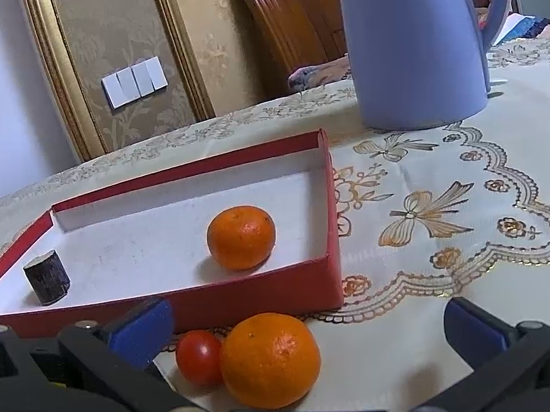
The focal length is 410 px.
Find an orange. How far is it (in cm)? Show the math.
Location: (241, 245)
Edges: (206, 238), (275, 238)
Span in pixels = 275 - 206 = 69 px
True span: about 4.3 cm
Distance from the camera = focal length * true span / span in pixels = 410 * 4.3 / 69 = 25.6 cm
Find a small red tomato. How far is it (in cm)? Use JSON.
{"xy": [199, 358], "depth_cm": 17.5}
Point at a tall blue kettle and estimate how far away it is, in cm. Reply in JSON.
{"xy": [417, 16], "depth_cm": 35.9}
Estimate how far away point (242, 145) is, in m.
0.499
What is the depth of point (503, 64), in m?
0.534
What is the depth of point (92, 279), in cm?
30.0
